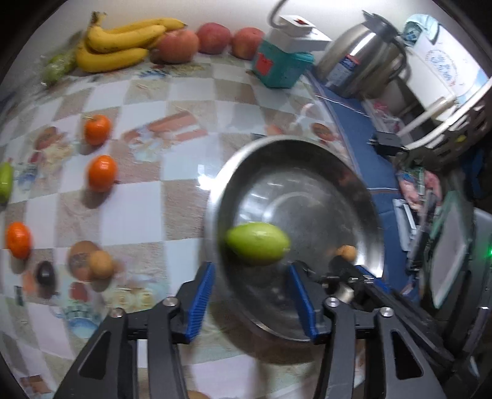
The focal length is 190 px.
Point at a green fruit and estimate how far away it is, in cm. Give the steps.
Position in the image: (258, 243)
Endpoints: (227, 243), (290, 243)
Span in pixels = 290 - 227 = 63 px
Real span ≈ 5.6 cm
Depth = focal length × real span / span in pixels = 190 × 5.6 / 63 = 16.9 cm
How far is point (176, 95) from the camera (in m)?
0.21
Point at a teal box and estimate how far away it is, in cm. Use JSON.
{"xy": [279, 69], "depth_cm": 23.9}
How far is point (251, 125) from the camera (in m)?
0.23
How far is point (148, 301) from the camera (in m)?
0.14
